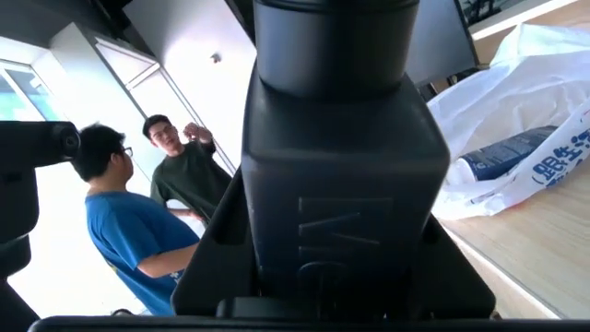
How much further from the camera does pixel (x=501, y=195) appear to be than pixel (x=380, y=98)? 11.2 in.
How much further from the camera does pixel (x=536, y=302) appear to be than pixel (x=391, y=104)? 7.9 in.
How much further from the camera does pixel (x=468, y=100) appear to be than pixel (x=304, y=101)? 16.7 in.
What's the range from the camera to pixel (x=502, y=63)? 17.4 in.
dist pixel (x=502, y=63) to pixel (x=468, y=100)? 2.7 in.
